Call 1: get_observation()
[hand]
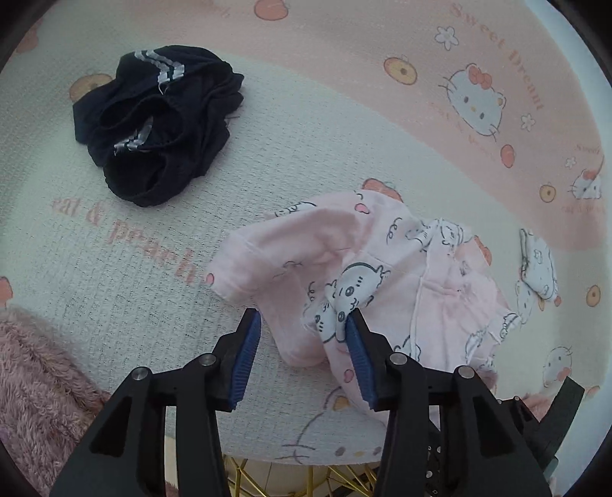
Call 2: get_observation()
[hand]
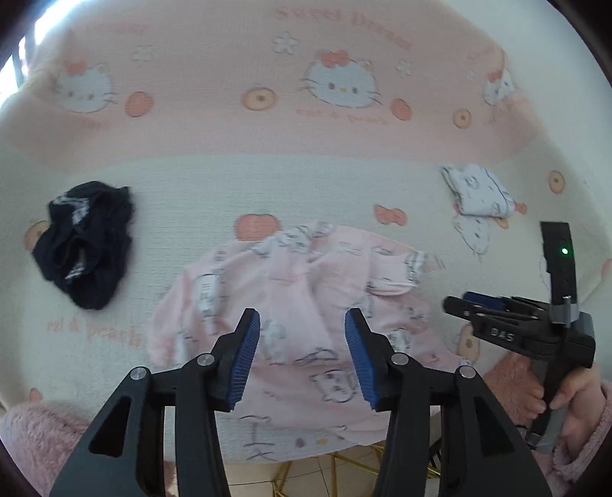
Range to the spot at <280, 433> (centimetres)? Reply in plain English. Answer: That's 18.1 centimeters.
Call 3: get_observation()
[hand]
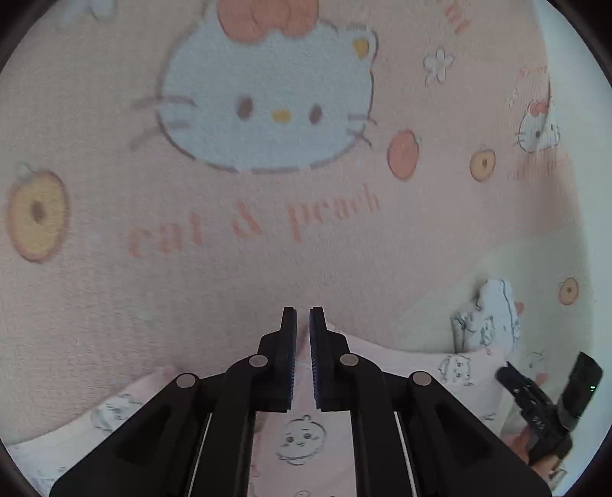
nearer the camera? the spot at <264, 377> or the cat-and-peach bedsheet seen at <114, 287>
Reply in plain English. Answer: the spot at <264, 377>
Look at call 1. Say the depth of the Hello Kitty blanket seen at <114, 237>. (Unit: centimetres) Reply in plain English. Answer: Looks like 14.3 centimeters.
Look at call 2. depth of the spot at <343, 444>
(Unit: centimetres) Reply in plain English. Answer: 18.1 centimeters from the camera.
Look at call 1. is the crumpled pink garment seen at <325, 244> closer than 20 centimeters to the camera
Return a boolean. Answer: true
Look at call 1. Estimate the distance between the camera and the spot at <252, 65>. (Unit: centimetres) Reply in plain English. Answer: I'd estimate 24.7 centimeters.
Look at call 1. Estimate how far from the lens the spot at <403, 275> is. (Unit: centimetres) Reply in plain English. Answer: Roughly 12.7 centimeters.
